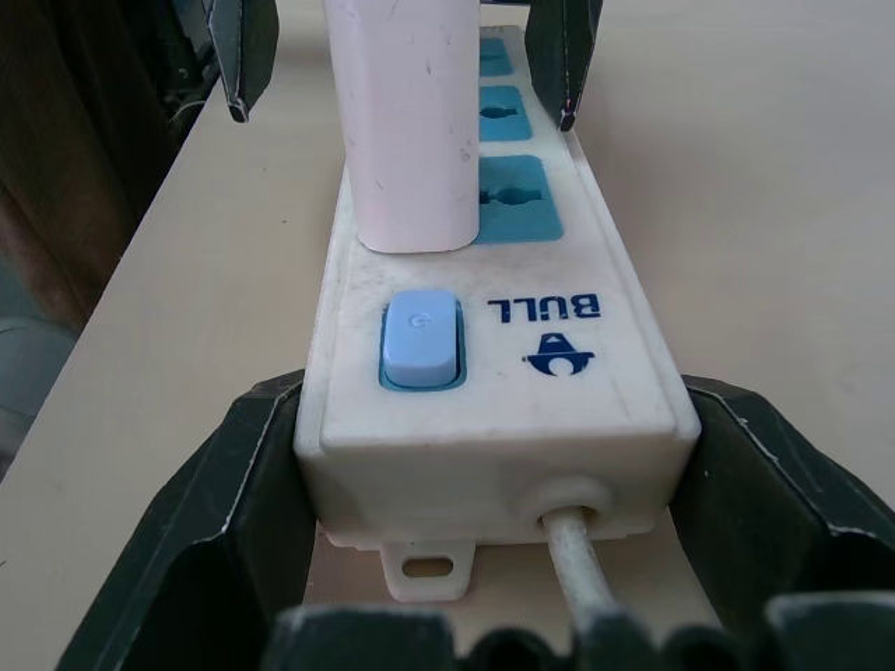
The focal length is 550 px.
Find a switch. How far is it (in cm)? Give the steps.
Location: (421, 318)
Endpoints: (383, 339), (456, 339)
Span in the image = 456 − 383 = 73 px
True span ≈ 1.1 cm
Distance = focal length × true span ÷ span in the image = 550 × 1.1 ÷ 73 = 8.3 cm
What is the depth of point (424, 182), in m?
0.09
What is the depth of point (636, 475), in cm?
7.7
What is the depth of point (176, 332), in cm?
13.7
